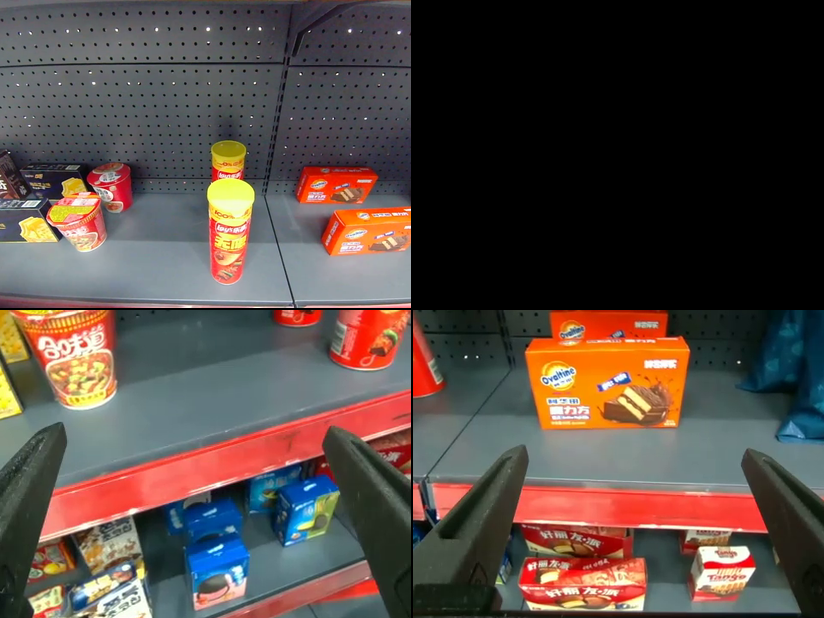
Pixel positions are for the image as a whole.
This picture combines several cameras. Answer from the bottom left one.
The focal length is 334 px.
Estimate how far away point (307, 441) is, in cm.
33.4
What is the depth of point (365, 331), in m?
0.348
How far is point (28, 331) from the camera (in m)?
0.288
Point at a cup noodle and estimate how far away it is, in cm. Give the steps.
Position in the image: (70, 337)
Endpoints: (33, 351), (113, 342)
Size in pixels = √((113 − 33)² + (351 − 342)²) = 81 px
Physical size ≈ 7.5 cm
Distance = focal length × physical size ÷ size in pixels = 334 × 7.5 ÷ 81 = 30.9 cm
